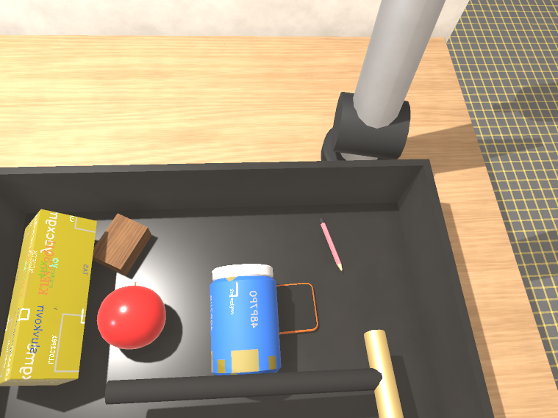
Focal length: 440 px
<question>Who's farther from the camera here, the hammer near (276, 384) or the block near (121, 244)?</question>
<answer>the block</answer>
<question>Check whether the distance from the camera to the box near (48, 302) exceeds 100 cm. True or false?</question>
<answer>false</answer>
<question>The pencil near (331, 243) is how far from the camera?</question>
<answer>67.1 cm</answer>
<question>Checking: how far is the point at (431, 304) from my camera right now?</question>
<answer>60.0 cm</answer>
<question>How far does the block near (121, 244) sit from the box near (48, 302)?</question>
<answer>12.5 cm</answer>
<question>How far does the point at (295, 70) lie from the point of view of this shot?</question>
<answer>82.9 cm</answer>
